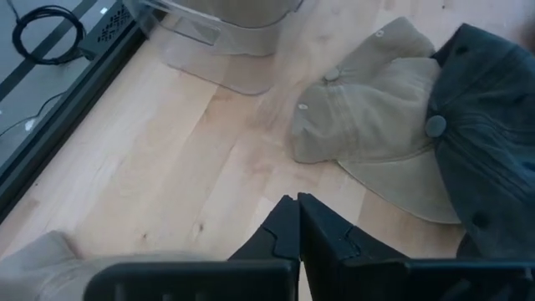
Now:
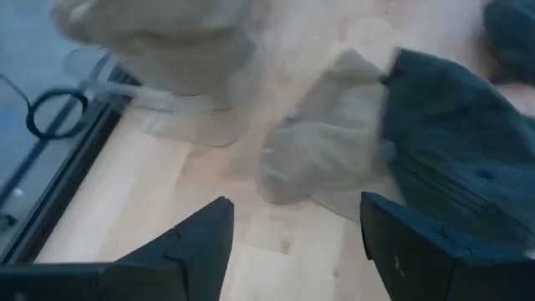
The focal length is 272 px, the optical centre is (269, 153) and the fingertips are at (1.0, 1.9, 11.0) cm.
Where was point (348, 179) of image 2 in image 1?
[383, 149]
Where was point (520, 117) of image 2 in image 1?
out of view
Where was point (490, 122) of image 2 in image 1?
out of view
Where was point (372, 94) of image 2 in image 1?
[422, 67]
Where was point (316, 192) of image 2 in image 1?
[345, 157]
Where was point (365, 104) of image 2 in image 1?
[414, 77]
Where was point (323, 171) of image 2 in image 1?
[362, 137]
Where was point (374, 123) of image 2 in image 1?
[421, 96]
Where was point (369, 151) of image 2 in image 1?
[412, 124]
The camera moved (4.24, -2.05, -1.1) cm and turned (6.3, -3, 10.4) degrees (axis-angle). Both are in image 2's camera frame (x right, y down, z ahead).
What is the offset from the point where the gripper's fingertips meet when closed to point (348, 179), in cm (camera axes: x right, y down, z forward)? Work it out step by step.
In image 1: (383, 149)
Lens distortion: small
Without the rotation = (383, 149) rotated by (-6.3, 3, -10.4) degrees = (400, 157)
Disparity in x = 400 − 348 = 52 px
Pixels from centre = 400 − 269 = 131 px
Depth = (focal length × move right − pixels from centre × move ahead) ÷ disparity = (272 × 4.24 − 131 × (-1.1)) ÷ 52 = (1153.28 − (-144.1)) ÷ 52 = 1297.38 ÷ 52 = 24.9 cm
Right of the camera = (x − centre x) × depth ÷ focal length = (348 − 269) × 24.9 ÷ 272 = 7.2 cm
Down from the camera = (y − centre y) × depth ÷ focal length = (179 − 153) × 24.9 ÷ 272 = 2.4 cm
Offset = (right, down, depth) − fingertips = (7.2, 2.4, 24.9) − (1.0, 1.9, 11.0) = (6.2, 0.5, 13.9) cm
Would closing now pinch that exact spot? no
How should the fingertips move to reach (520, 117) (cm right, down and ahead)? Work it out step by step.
In image 1: out of view, so can't triangulate
Depth ≈ 22.2 cm
Right of the camera ≈ 20.8 cm
Down from the camera ≈ -3.0 cm
Offset = (right, down, depth) − fingertips = (20.8, -3.0, 22.2) − (1.0, 1.9, 11.0) = (19.8, -4.9, 11.2) cm
Would closing now pinch that exact spot? no
